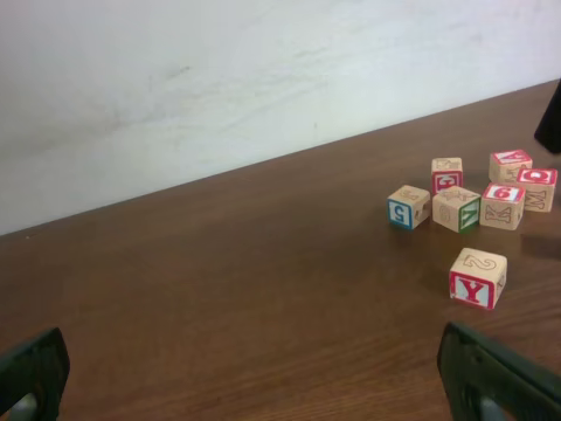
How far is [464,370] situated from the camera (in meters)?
0.086

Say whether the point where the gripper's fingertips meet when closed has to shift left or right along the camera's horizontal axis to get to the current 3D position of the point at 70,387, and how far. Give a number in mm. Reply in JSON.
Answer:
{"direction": "left", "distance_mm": 173}

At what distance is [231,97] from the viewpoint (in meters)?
0.590

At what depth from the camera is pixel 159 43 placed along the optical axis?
53.7cm

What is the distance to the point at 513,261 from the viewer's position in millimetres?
325

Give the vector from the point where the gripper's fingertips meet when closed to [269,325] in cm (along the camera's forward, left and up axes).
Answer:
(22.9, 0.3, -6.4)

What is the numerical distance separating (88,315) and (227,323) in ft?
0.540

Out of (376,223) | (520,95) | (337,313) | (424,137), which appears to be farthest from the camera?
(520,95)

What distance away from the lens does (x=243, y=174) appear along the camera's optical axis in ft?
1.961

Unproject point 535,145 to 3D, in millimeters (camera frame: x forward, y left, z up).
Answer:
(474, -307, 78)

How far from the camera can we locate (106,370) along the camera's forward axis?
0.319 metres

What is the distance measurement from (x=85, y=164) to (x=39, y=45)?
18.2 centimetres

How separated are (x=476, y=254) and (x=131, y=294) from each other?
335 mm

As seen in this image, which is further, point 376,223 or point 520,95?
point 520,95

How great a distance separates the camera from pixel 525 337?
0.264 meters

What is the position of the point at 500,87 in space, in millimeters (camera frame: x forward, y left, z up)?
(647, -363, 204)

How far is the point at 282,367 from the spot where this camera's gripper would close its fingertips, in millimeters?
210

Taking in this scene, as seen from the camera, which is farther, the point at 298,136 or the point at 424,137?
the point at 298,136

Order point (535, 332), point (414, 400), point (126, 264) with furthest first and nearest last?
1. point (126, 264)
2. point (535, 332)
3. point (414, 400)

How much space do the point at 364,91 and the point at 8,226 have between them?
64.0 centimetres

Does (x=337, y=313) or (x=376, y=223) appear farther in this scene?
(x=376, y=223)

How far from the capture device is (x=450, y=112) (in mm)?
623

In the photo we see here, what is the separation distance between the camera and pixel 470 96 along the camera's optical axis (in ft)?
2.123

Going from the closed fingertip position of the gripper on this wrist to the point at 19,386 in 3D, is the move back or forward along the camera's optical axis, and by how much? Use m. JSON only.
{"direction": "back", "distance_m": 0.023}

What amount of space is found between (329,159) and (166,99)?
26.5 cm

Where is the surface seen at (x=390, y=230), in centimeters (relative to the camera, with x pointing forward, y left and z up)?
(39.7, -11.3, -2.1)

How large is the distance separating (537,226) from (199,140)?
0.463 metres
